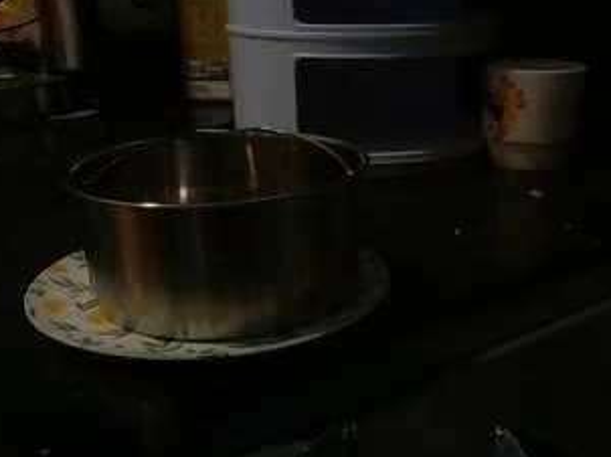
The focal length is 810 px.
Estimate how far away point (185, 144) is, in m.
0.48
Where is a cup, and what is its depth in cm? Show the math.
Pixel: (535, 96)
Opposite edges: (535, 61), (535, 168)
Size in the image = 168 - 61 = 107 px
Physical size ≈ 8.8 cm
Depth = focal length × physical size / size in the image = 810 × 8.8 / 107 = 66.6 cm
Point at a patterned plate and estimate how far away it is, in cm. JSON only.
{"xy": [63, 308], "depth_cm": 42.5}
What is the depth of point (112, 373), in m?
0.38
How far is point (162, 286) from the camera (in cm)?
38.5
